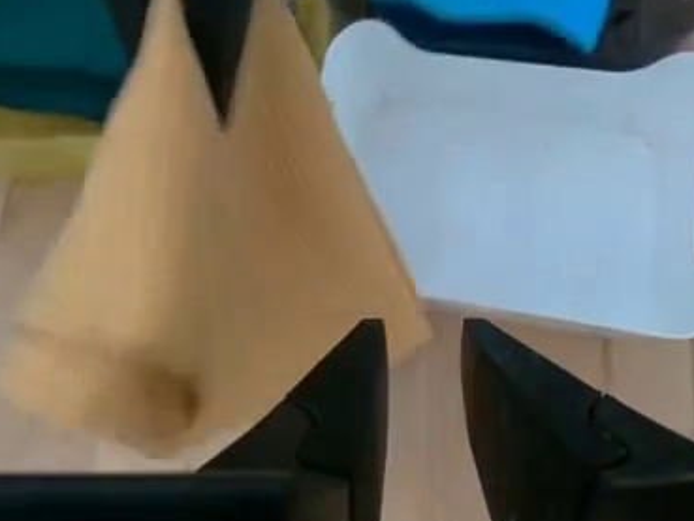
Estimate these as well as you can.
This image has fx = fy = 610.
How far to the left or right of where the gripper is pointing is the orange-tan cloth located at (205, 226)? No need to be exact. 2 in to the left to line up with the orange-tan cloth located at (205, 226).
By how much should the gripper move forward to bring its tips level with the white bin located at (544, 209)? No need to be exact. 9 in in the pointing direction.
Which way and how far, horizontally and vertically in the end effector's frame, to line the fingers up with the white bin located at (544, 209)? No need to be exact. Aligning the claw with the white bin located at (544, 209) in the tool frame takes 4 in to the right and 2 in down.
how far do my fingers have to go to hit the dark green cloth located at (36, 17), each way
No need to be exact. I'd say 7 in to the left, 2 in up and 10 in forward.
